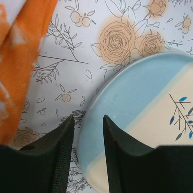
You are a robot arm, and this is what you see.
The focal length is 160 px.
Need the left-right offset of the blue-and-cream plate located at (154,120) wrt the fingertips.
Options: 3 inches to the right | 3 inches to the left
3 inches to the right
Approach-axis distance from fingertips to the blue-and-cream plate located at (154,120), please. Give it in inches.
1 inch
